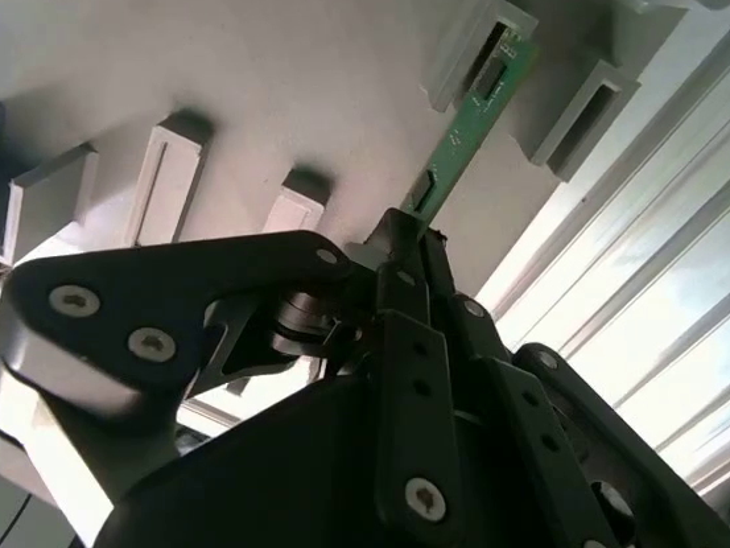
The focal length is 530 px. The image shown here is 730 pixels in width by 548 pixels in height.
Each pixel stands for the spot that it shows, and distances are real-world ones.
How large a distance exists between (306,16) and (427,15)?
0.127 feet

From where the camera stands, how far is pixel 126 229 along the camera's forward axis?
20.2 cm

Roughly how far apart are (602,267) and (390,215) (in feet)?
0.350

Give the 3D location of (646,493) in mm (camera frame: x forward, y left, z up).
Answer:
(95, -52, -40)

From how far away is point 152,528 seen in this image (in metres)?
0.056

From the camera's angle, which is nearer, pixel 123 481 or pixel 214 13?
pixel 123 481

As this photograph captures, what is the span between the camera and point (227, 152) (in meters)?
0.193

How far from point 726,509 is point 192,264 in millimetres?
310

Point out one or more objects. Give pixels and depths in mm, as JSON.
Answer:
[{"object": "raised pale grey slotted holder", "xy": [460, 48], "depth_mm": 160}]

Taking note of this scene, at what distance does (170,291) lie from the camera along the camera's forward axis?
85 mm

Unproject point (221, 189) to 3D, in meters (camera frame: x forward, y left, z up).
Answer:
(0.201, 0.055, 0.032)

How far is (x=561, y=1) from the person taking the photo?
0.161 meters

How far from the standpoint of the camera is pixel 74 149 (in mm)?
194

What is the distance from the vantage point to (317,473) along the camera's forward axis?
0.071 m

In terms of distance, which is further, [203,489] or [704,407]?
[704,407]

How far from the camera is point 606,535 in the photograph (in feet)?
0.234

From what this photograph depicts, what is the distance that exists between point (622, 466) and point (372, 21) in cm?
14.5

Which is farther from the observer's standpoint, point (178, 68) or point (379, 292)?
point (178, 68)
